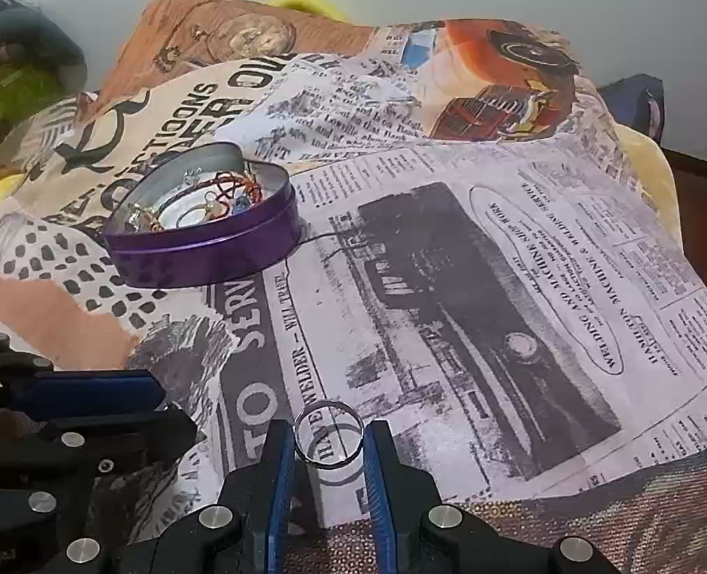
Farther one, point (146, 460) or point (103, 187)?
Point (103, 187)
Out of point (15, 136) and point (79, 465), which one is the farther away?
Point (15, 136)
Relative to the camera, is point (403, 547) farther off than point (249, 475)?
No
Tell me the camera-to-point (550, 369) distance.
Approximately 150 mm
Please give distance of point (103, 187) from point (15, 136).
Approximately 1051 mm
